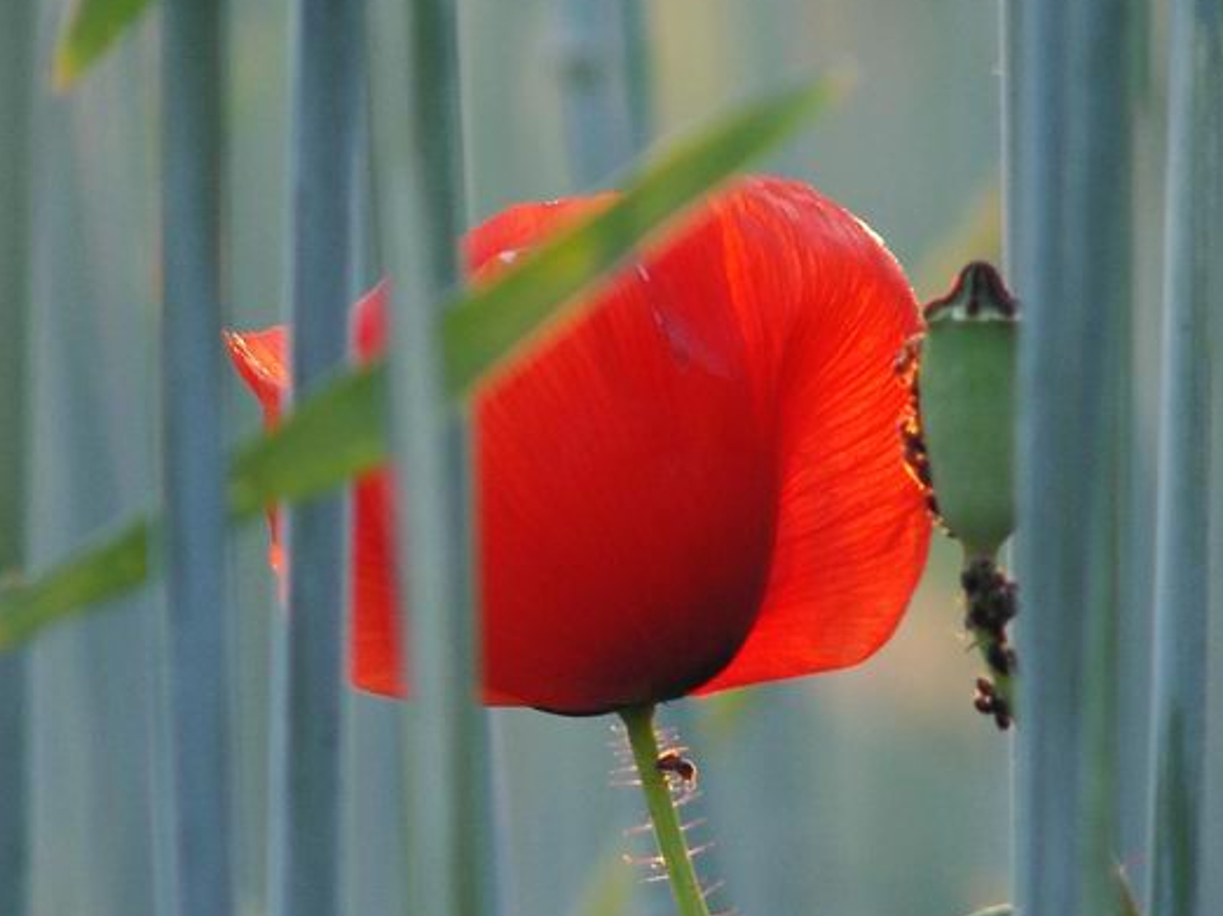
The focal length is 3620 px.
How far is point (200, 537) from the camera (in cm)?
20.2
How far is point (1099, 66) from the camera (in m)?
0.202
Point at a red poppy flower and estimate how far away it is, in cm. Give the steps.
Pixel: (678, 462)
Edge pixels: (354, 659), (917, 315)
Apparent size = √((917 - 354)² + (659 - 315)²) = 660 px
Real size ≈ 4.2 cm
Distance = focal length × real size / apparent size = 3620 × 4.2 / 660 = 23.0 cm
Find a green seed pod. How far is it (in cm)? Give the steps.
Pixel: (971, 408)
Edge pixels: (968, 265), (973, 554)
Apparent size = √((973 - 968)² + (554 - 265)²) = 289 px
Real size ≈ 1.7 cm
Distance = focal length × real size / apparent size = 3620 × 1.7 / 289 = 21.3 cm
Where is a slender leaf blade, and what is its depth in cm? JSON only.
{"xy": [469, 359], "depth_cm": 19.3}
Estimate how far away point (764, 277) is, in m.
0.226
